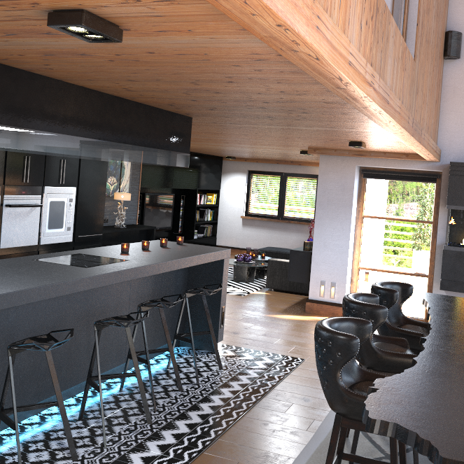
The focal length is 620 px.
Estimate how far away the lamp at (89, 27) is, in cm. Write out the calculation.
Edges: (48, 12), (122, 41)
True size: about 28.9 cm
Size in the image = sqrt((122 - 48)^2 + (41 - 12)^2) = 79 px
Depth = focal length * true size / size in the image = 620 * 28.9 / 79 = 226.8 cm
